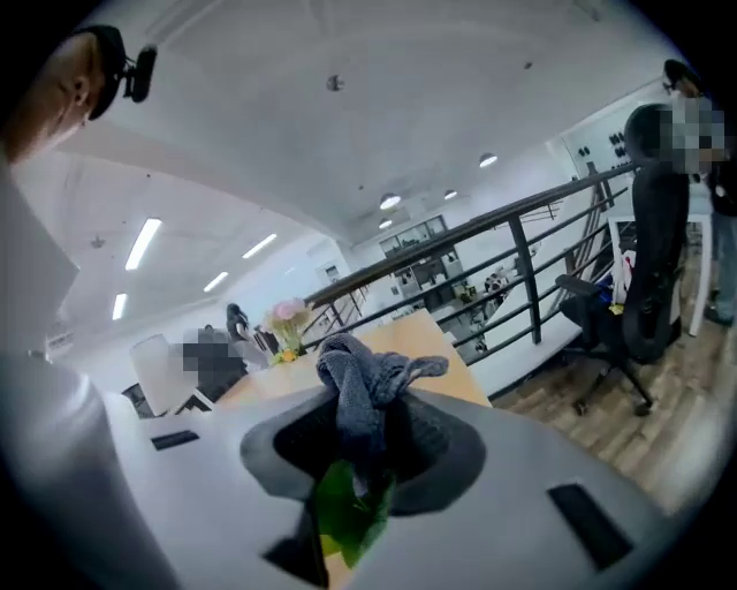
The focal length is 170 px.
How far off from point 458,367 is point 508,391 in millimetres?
870

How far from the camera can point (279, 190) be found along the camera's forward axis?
66.81 inches

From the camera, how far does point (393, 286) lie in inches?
289.56

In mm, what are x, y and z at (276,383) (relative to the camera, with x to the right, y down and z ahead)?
(-408, 380, 690)

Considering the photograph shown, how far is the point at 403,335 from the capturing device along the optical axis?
591mm

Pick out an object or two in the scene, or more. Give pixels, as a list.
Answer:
- bunched cloth (364,387)
- green leaf (344,517)

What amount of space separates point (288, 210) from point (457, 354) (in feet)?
7.955

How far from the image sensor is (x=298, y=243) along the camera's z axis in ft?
16.745

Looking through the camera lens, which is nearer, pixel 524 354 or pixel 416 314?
pixel 416 314

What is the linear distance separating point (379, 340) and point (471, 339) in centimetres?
57.9

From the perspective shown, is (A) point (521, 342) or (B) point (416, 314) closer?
(B) point (416, 314)

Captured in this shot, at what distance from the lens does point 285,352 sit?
45.3cm

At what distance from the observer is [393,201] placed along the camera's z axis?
3.671 meters

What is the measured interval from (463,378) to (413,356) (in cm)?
16.4

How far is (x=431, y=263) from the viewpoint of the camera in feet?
23.761

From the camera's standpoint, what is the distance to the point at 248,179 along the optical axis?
1126 millimetres

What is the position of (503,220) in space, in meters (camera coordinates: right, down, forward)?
(0.693, -0.398, 0.707)
